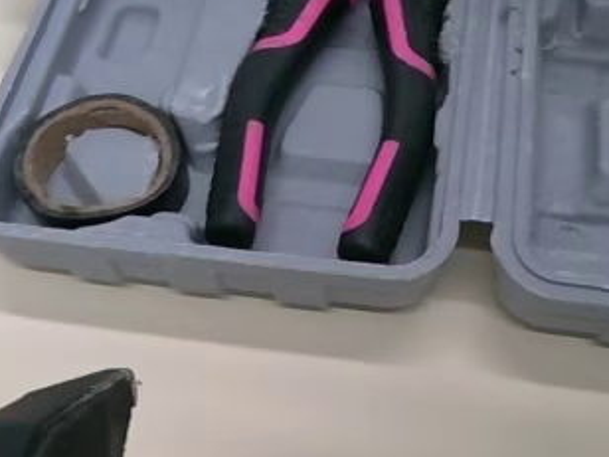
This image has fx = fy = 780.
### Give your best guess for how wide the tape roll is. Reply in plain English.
Roughly 4.4 cm.

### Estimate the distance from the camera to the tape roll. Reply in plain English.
It's 20.5 cm away.

